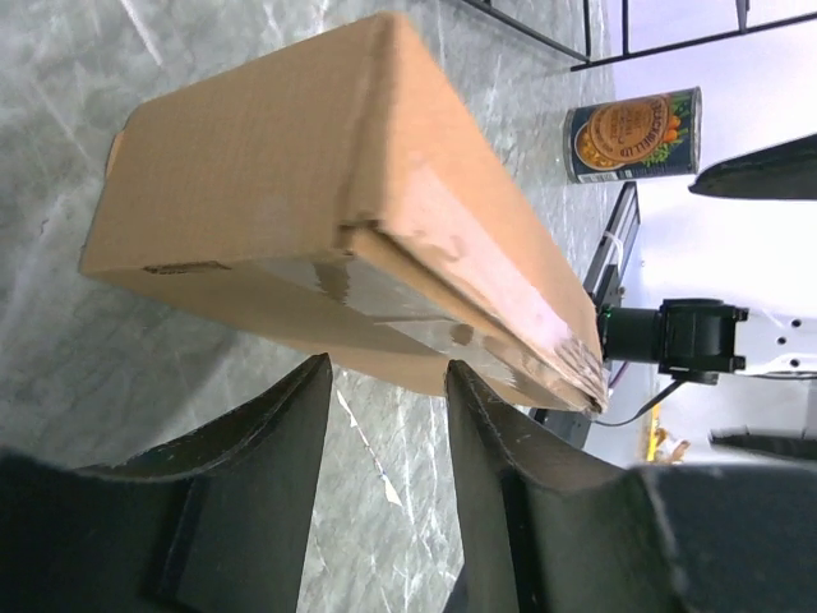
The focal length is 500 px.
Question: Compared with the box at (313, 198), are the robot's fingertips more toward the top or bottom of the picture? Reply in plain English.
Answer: The robot's fingertips are nearer the bottom of the picture than the box at (313, 198).

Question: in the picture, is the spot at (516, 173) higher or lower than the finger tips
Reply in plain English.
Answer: The spot at (516, 173) is higher in the picture.

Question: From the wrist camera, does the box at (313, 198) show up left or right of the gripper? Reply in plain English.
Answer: I'm going with left.

